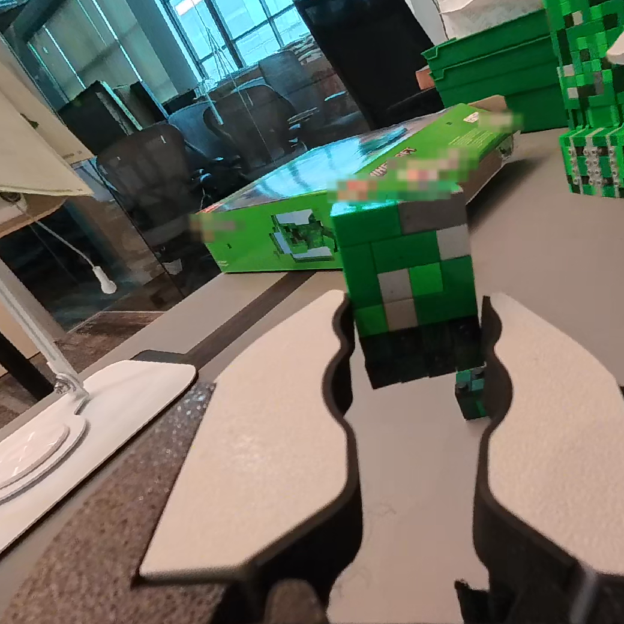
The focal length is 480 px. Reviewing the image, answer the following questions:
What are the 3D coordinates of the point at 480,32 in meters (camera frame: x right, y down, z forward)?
(0.205, -0.329, 0.556)

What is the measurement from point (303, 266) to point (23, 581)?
322mm

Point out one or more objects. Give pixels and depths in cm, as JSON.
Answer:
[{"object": "cube-shaped block", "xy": [408, 285], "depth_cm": 11.8}]

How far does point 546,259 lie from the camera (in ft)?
1.01

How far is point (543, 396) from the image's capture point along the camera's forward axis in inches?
3.25

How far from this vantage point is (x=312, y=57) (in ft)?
13.35

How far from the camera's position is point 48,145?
422 millimetres

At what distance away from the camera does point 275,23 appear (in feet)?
16.77

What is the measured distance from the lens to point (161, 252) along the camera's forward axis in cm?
315.8

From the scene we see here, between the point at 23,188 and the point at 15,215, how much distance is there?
40 millimetres

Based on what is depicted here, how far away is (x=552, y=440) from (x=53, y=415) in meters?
0.46

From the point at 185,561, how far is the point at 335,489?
21mm

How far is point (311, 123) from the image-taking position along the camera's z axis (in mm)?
3748

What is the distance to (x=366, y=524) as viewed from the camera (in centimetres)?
19.9

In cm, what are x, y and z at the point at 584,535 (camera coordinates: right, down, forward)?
(3.7, 3.1, 5.9)
